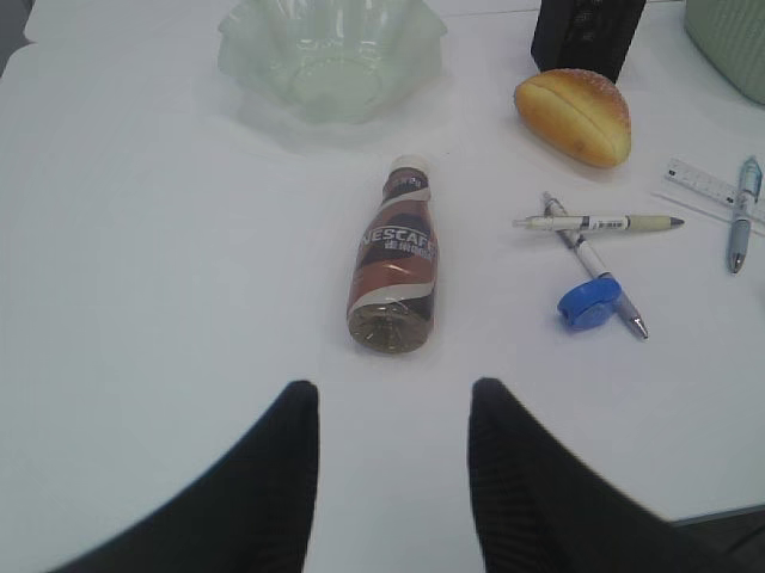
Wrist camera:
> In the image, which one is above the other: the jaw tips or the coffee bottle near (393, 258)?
The coffee bottle near (393, 258) appears above the jaw tips in the image.
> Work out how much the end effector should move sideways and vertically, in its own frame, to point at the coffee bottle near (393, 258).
To line the gripper up with the coffee bottle near (393, 258) in its own frame, it should move 0.3 centimeters right and 6.0 centimeters down.
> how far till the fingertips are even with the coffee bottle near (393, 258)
Along the gripper's pointing direction, the coffee bottle near (393, 258) lies ahead of the fingertips by 26.1 centimeters.
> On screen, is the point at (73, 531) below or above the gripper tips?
In the picture, the point at (73, 531) is below the gripper tips.
